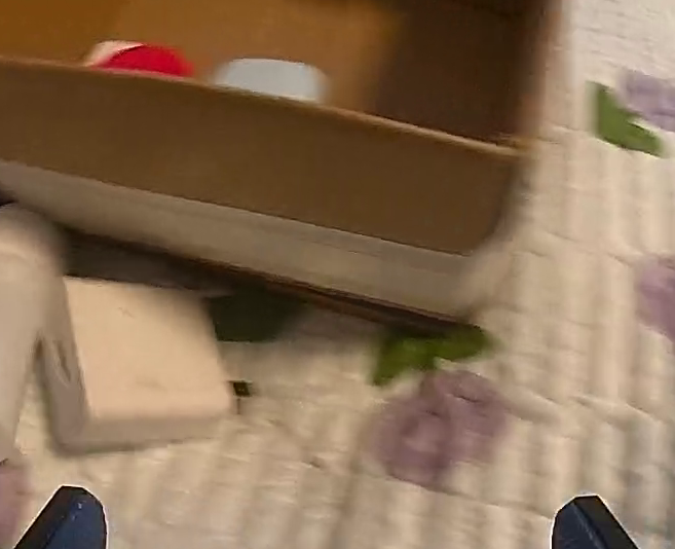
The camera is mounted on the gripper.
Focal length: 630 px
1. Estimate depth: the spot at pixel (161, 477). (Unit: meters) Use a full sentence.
Measured from the camera, the spot at pixel (161, 477) is 0.190 meters away.
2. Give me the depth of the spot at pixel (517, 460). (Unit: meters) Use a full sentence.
From where the picture was taken, the spot at pixel (517, 460) is about 0.174 meters away.
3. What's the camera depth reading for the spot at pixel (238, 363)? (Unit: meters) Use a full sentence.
The scene depth at the spot at pixel (238, 363) is 0.216 meters.
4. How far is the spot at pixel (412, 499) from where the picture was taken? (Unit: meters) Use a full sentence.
Judging by eye, the spot at pixel (412, 499) is 0.176 meters from the camera.
